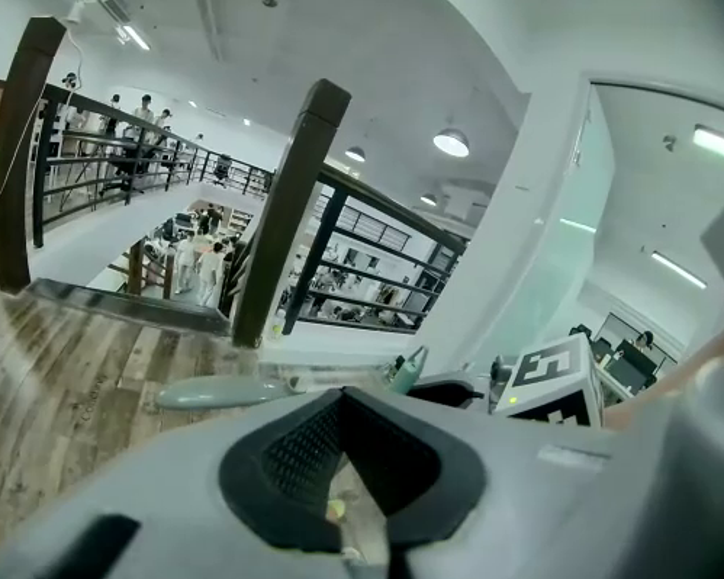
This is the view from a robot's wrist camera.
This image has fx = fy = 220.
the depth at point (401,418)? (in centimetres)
7.8 centimetres
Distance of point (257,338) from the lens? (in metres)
1.049 metres
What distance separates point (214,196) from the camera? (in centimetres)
454.9 centimetres
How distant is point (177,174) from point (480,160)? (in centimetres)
600.2 centimetres
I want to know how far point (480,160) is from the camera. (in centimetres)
390.7 centimetres
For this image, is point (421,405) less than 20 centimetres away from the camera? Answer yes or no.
yes
